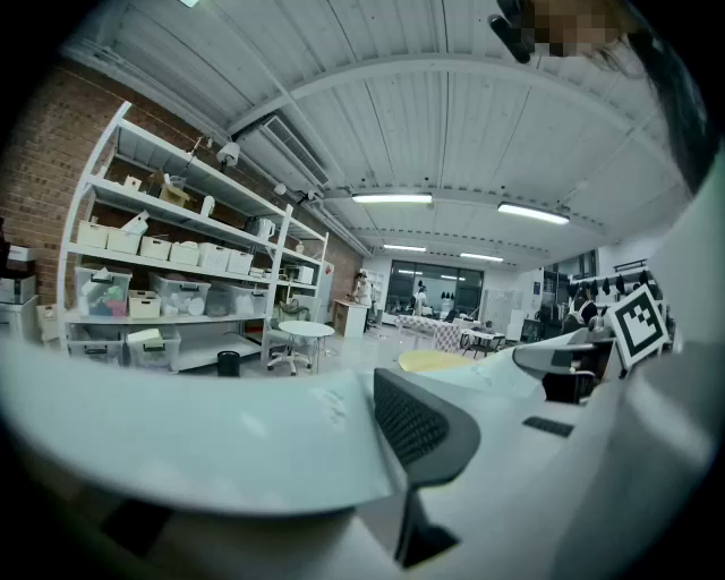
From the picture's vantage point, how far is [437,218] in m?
3.327

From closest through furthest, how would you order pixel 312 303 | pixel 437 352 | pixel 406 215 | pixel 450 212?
pixel 437 352, pixel 312 303, pixel 450 212, pixel 406 215

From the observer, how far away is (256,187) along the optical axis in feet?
6.612

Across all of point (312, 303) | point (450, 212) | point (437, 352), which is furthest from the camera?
point (450, 212)

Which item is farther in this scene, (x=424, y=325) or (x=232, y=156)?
(x=424, y=325)

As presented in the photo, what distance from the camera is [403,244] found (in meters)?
4.969

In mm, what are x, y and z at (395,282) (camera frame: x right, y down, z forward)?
(1041, -146, 5346)

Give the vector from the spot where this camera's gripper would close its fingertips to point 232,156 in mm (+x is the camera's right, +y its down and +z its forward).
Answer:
(-1223, -1271, 1002)

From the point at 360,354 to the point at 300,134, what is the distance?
3381 millimetres

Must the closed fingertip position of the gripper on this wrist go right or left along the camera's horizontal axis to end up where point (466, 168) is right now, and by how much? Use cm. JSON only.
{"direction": "right", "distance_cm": 135.1}

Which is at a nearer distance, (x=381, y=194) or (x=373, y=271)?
(x=381, y=194)

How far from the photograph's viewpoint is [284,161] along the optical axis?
178.7 cm

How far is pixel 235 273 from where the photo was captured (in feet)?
4.642

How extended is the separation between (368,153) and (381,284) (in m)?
3.934

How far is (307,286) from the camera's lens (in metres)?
2.554

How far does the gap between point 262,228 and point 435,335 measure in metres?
2.504

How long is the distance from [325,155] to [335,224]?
1.761 metres

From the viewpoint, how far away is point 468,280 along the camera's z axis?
16.195 feet

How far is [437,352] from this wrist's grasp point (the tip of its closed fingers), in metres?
1.179

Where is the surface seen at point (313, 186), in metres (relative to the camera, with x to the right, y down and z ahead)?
(-0.787, -1.591, 2.392)

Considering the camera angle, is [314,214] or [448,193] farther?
[314,214]

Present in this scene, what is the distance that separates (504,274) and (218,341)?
23.794 feet

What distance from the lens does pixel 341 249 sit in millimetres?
4815

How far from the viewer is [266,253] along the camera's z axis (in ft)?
7.826

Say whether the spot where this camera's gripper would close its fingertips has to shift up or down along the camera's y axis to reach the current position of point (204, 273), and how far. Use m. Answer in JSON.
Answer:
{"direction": "up", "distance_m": 0.169}

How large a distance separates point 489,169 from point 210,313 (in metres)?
3.498

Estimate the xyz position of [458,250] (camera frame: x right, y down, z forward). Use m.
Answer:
(2.918, -1.117, 4.773)
